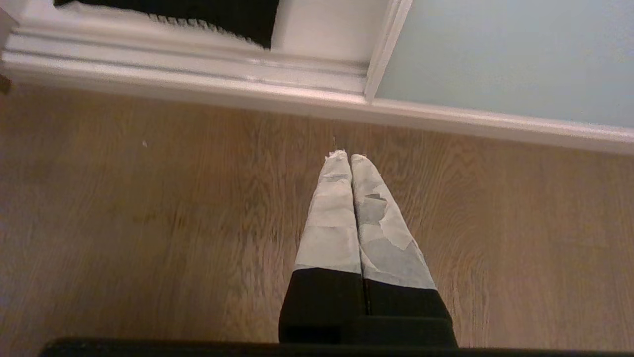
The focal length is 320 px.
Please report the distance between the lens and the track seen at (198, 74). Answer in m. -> Roughly 0.652m.
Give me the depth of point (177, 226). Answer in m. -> Roughly 0.641m.
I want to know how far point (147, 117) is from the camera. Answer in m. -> Roughly 0.693m.
